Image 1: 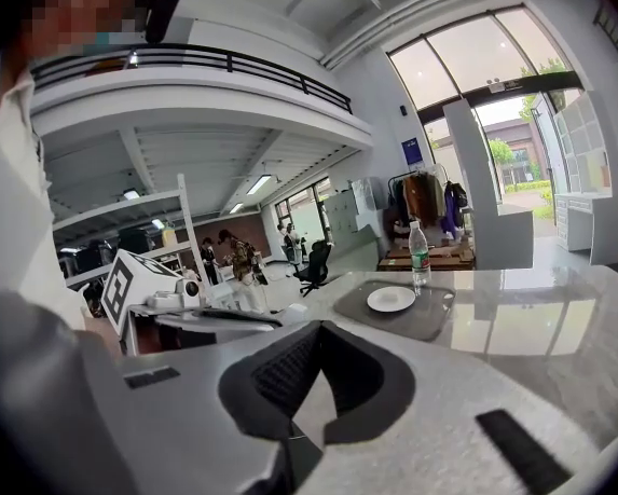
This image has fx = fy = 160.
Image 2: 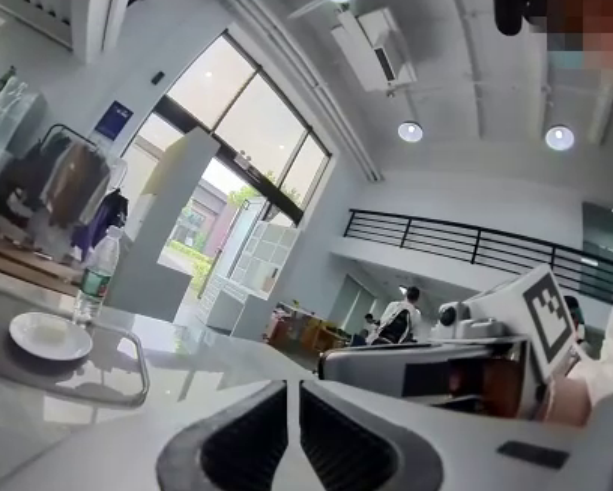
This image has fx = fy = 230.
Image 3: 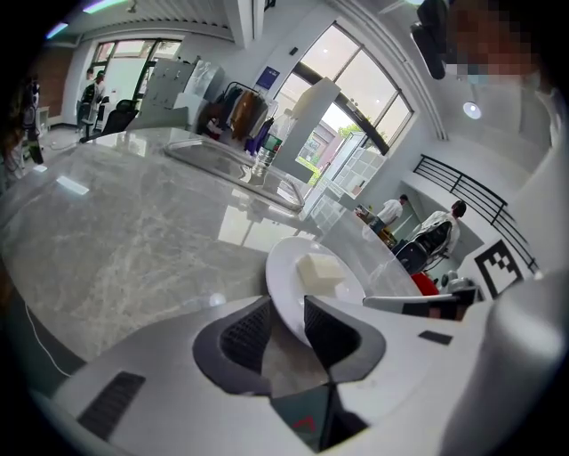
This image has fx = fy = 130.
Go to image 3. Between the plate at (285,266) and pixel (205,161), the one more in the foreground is the plate at (285,266).
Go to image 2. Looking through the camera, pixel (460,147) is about 5.01 m away.
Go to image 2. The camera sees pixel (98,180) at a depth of 1.87 m.
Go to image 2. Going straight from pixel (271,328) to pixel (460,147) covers 6.12 m.
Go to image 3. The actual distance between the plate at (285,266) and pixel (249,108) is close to 2.90 m.
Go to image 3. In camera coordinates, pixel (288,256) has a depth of 0.13 m.
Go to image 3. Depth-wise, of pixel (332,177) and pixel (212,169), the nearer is pixel (212,169).
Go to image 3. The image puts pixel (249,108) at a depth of 1.89 m.
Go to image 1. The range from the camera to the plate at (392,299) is 0.48 m.
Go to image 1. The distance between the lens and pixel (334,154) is 3.56 m.
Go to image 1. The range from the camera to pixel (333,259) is 3.94 m.
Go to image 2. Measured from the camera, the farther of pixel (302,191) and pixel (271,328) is pixel (302,191).
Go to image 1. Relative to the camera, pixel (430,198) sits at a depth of 2.16 m.
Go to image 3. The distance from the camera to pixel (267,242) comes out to 0.17 m.
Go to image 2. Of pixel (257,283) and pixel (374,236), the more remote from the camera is pixel (374,236).
